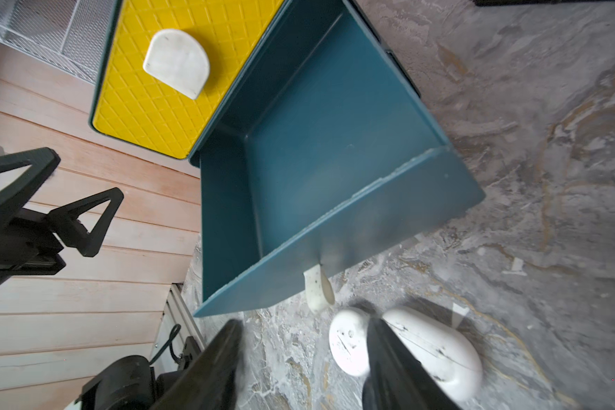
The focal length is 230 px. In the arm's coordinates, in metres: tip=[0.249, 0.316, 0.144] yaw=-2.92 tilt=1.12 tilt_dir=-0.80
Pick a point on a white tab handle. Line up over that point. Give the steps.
White tab handle: pixel (318, 288)
Going straight down, the gripper lands at: (423, 321)
Gap right in the image ~ -0.019 m
Gap up in the image ~ 0.018 m
Image right, in the arm's axes = (cos(yaw), sin(yaw)) = (cos(-2.92), sin(-2.92)) = (-0.976, -0.220)
Image up, in the arm's axes = (-sin(yaw), cos(yaw)) = (0.220, -0.976)
Move = gap right * image right + gap up * image up = -0.019 * (-0.976, -0.220) + 0.018 * (0.220, -0.976) = (0.023, -0.013) m
Goal = tip + move = (0.249, 0.316) + (0.023, -0.013) = (0.272, 0.303) m
Length of the move = sqrt(0.023**2 + (-0.013)**2) = 0.026 m
Already lined up (within 0.02 m)? 0.026 >= 0.02, so no
